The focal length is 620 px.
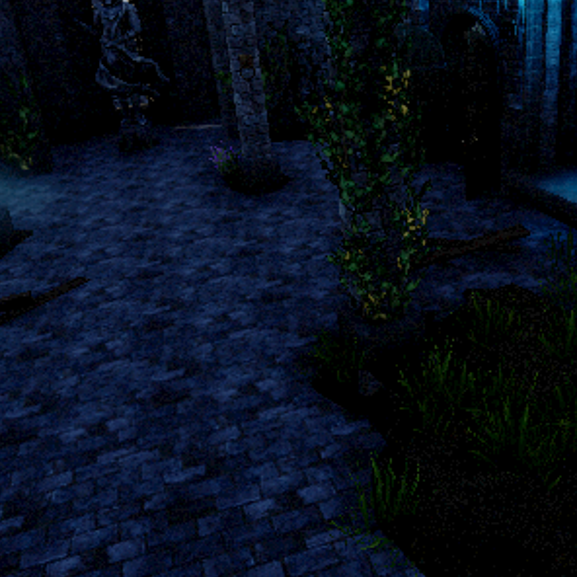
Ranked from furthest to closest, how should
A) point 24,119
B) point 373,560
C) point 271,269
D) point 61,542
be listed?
point 24,119, point 271,269, point 61,542, point 373,560

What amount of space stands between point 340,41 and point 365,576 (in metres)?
3.97

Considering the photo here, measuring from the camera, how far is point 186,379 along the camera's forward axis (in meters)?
6.69

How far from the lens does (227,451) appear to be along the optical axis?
5.68m

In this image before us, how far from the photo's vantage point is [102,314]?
8.13 m

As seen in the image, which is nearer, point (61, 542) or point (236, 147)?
point (61, 542)

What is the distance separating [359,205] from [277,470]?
239 cm

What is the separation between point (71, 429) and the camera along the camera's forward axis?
617 cm

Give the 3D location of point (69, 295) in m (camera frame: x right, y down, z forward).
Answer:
(-3.10, 0.05, 8.74)

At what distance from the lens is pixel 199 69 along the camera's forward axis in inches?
687

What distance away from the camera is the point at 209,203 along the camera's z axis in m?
11.4

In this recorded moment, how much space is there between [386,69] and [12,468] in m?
4.83

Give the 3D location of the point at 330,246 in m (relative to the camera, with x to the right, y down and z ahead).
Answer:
(0.60, -0.67, 9.19)

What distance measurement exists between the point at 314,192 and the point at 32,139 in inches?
289

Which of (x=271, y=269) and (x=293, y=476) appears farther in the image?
(x=271, y=269)

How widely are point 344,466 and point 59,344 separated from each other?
158 inches

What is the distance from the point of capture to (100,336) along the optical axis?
25.1ft

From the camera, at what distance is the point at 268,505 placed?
511 centimetres

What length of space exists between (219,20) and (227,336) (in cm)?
988

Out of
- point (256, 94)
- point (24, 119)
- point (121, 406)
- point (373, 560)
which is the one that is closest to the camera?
point (373, 560)

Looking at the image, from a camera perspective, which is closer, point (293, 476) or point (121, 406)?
point (293, 476)

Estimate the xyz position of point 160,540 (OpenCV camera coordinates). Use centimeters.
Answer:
(-97, 186, 492)

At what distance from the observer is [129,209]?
1168 centimetres
